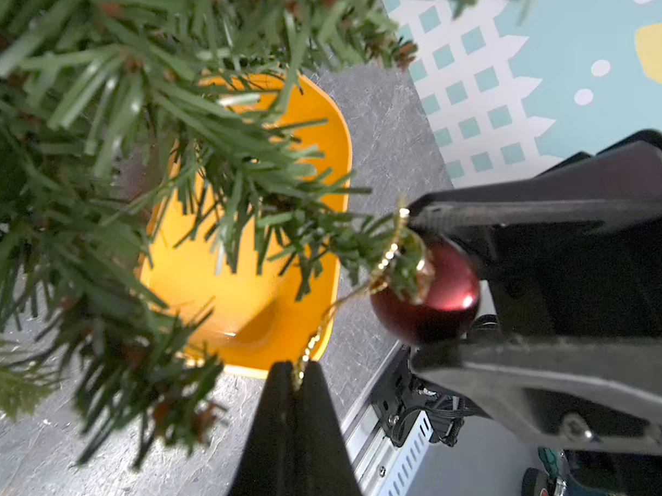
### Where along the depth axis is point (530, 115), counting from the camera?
58.6 cm

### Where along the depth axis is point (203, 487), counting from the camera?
29.0 cm

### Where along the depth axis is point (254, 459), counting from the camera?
6.8 cm

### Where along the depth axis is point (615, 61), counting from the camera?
50.5 cm

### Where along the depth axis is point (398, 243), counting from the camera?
8.2 cm

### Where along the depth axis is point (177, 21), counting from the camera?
6.4 cm

